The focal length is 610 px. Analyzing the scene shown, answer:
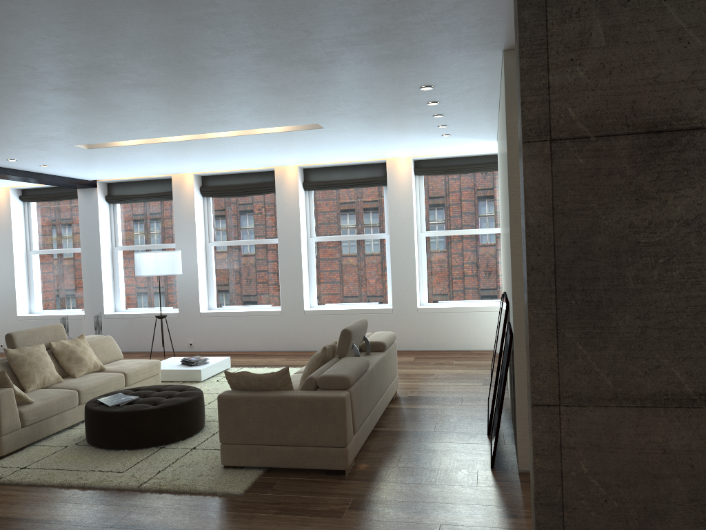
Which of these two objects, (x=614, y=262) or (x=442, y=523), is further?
(x=442, y=523)

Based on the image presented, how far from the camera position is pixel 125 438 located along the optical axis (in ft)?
17.0

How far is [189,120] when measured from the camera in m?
6.11

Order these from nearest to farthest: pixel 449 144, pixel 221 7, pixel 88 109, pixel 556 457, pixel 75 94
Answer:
pixel 556 457 < pixel 221 7 < pixel 75 94 < pixel 88 109 < pixel 449 144

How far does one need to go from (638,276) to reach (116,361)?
668 cm

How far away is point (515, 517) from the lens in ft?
12.0

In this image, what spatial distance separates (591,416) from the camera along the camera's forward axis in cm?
231

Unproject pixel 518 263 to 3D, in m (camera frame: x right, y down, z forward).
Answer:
(1.17, -0.01, 4.33)

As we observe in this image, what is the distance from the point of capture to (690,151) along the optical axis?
7.23 feet

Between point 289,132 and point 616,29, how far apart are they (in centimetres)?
508

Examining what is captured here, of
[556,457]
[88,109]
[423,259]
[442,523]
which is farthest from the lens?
[423,259]

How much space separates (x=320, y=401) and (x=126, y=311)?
24.9 ft

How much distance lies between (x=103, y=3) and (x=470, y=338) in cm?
734

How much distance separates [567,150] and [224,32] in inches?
92.1

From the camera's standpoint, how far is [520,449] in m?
4.38

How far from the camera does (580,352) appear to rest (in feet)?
7.58

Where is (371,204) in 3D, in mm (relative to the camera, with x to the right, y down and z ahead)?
(299, -987, 10002)

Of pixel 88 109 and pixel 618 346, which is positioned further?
pixel 88 109

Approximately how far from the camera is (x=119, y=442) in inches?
204

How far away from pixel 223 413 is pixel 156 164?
542 cm

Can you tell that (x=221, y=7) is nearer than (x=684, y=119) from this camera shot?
No

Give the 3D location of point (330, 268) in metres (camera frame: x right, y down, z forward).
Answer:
(-0.37, 0.06, 10.15)

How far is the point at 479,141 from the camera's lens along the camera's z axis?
26.7 feet
